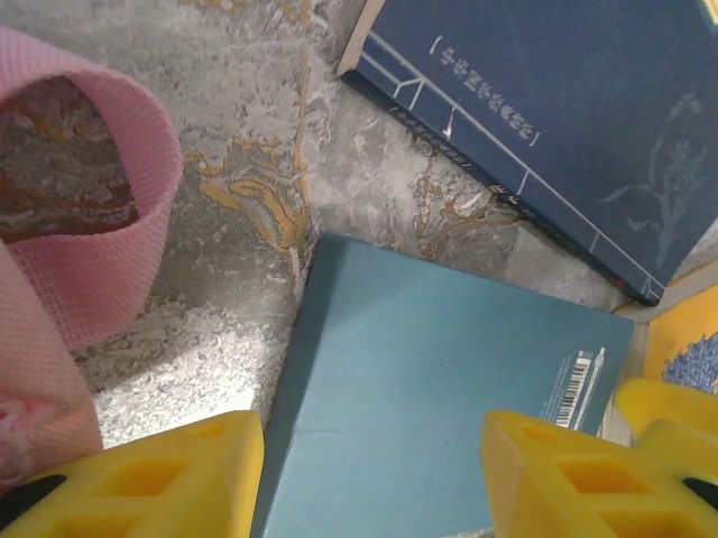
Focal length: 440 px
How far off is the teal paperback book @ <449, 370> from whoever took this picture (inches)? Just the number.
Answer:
5.3
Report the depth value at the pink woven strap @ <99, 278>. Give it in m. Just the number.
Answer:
0.083
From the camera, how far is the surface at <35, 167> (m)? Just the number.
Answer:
0.085
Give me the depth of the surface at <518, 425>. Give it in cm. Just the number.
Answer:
8.0
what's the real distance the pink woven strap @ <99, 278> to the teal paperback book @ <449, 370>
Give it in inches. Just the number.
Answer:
3.8
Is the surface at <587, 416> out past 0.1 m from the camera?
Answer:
Yes.
